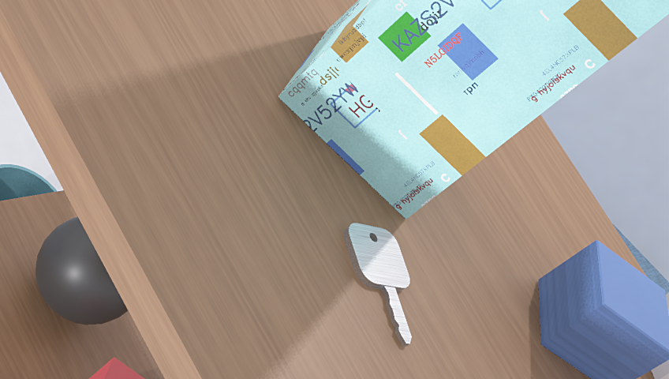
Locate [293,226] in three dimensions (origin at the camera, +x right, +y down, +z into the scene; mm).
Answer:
(-14, 13, 437)

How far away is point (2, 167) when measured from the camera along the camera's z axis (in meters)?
0.919

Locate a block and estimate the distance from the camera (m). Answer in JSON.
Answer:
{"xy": [603, 316], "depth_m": 0.486}

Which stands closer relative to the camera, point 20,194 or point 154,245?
point 154,245

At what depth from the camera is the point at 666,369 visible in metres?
0.544

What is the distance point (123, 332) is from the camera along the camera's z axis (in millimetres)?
683

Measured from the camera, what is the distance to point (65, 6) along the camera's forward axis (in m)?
0.421

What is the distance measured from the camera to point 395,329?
44.2 centimetres

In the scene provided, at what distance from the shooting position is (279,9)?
0.512m

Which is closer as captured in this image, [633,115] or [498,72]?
[498,72]

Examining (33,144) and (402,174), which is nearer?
(402,174)

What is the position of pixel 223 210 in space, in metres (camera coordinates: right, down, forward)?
(-0.037, 0.007, 0.417)

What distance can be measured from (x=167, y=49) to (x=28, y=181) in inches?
20.68

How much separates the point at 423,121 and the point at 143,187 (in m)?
0.118

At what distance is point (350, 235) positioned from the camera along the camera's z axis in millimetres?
451

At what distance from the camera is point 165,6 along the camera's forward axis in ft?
1.509

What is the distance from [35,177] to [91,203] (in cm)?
57.3

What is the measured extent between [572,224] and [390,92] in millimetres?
159
